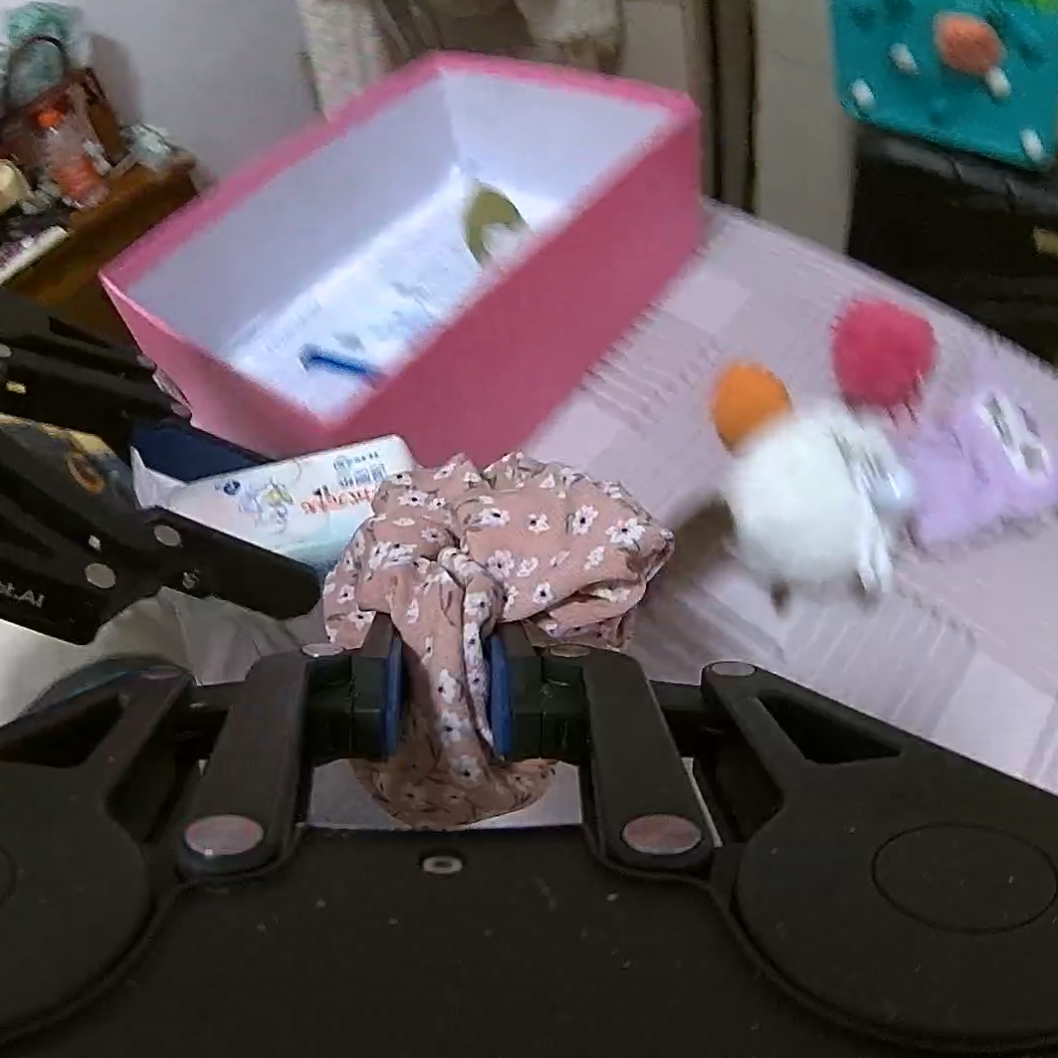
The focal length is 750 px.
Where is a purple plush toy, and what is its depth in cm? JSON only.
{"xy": [979, 462], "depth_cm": 27.3}
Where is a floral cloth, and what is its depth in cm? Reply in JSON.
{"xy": [460, 552], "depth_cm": 13.7}
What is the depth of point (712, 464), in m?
0.347
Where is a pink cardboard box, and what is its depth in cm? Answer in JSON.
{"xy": [338, 233], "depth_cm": 48.4}
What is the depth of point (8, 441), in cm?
16.1
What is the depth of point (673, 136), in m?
0.358
